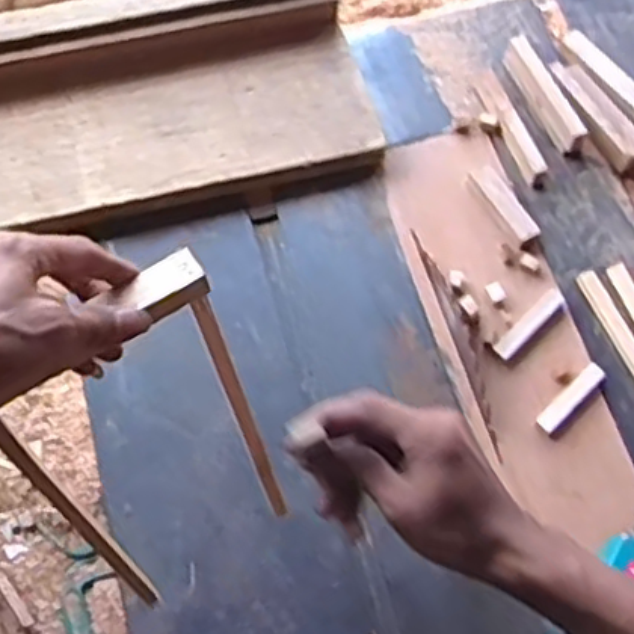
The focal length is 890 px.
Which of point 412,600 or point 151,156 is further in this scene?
point 151,156

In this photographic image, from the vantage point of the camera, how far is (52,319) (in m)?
0.420

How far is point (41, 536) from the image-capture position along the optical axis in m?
1.399

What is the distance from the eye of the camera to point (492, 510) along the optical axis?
1.509 feet

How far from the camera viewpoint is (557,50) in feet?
3.269

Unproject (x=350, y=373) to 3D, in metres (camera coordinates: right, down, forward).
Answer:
(0.032, 0.053, 0.823)

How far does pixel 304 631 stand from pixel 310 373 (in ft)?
0.753

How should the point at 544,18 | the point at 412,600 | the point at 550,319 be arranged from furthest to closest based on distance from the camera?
the point at 544,18 → the point at 550,319 → the point at 412,600

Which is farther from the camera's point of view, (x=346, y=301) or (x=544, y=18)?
(x=544, y=18)

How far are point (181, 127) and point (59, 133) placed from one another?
0.396 ft

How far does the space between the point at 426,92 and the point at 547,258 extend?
23.3cm

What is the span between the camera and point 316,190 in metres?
0.934

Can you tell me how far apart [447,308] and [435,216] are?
0.111m

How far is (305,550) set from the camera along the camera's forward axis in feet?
2.452

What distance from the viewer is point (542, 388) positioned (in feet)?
2.649

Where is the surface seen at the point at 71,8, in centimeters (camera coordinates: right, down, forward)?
(-24.9, -31.3, 92.9)

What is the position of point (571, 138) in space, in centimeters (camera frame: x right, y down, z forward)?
(26.0, -18.2, 91.1)

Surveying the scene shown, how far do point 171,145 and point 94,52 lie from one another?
0.133m

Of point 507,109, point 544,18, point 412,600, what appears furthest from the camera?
point 544,18

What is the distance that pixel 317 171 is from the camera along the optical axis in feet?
2.954

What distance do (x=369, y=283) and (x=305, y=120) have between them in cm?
18.6

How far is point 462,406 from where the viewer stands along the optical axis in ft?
2.631

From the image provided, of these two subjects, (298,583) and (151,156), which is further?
(151,156)
